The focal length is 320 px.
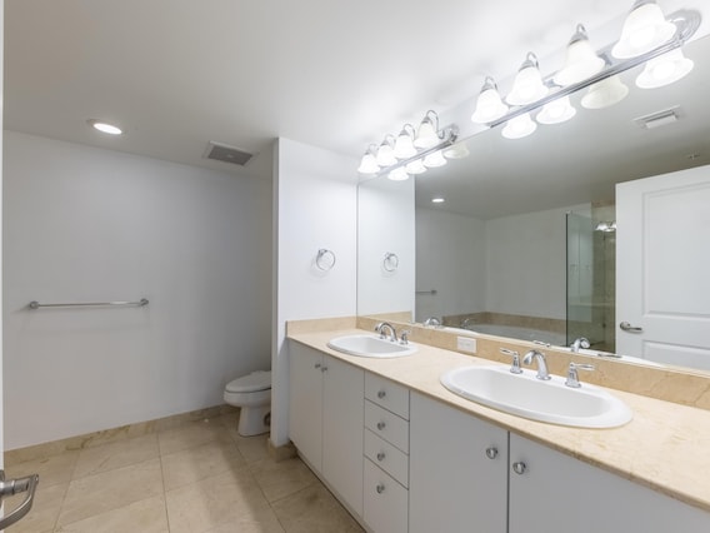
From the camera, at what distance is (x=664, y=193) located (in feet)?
3.53

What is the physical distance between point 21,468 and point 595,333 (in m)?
3.40

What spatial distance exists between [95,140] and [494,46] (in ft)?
8.69

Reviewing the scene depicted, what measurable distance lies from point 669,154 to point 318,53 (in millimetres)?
1411

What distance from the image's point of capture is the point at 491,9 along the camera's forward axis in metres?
1.12

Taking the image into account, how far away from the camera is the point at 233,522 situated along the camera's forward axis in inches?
64.4

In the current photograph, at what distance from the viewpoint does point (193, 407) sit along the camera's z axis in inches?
111

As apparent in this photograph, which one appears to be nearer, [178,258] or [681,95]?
[681,95]

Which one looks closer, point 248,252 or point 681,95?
point 681,95

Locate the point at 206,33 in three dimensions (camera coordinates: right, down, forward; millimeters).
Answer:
(-586, -931, 1311)

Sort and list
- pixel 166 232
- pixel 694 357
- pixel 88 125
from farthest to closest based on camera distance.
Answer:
pixel 166 232, pixel 88 125, pixel 694 357

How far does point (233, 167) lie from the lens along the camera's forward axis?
2.86 metres

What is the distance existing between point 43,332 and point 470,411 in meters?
2.84

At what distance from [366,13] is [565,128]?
98 centimetres

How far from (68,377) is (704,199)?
142 inches

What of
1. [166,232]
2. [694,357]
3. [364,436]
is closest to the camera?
[694,357]

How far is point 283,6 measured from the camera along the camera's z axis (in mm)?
1167

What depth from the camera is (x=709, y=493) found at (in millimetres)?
585

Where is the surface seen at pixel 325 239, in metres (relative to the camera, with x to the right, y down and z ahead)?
(-0.21, -0.20, 2.42)

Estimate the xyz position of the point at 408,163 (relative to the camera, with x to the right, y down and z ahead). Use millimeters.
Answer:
(364, -691, 2133)

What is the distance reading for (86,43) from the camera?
1.39 meters

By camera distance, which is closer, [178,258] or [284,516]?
[284,516]

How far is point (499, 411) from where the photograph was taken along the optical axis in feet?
3.18
